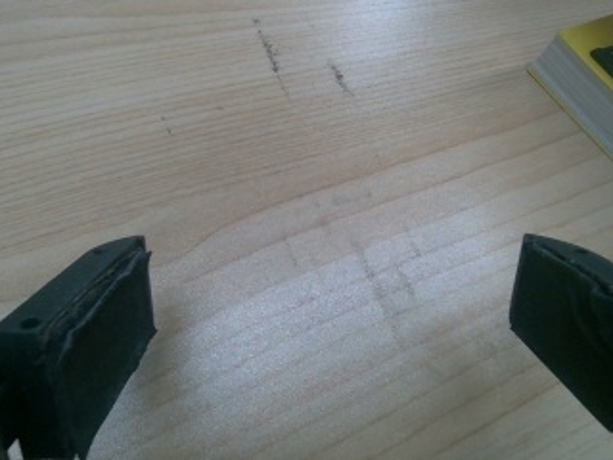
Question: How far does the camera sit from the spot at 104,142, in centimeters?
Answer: 12.9 cm

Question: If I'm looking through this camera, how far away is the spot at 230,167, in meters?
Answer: 0.130 m

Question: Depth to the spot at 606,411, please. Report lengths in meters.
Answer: 0.073 m

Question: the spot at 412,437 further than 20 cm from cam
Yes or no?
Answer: no

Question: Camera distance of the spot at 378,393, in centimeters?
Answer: 10.5 cm

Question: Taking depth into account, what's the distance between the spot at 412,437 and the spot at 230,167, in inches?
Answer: 3.6 in

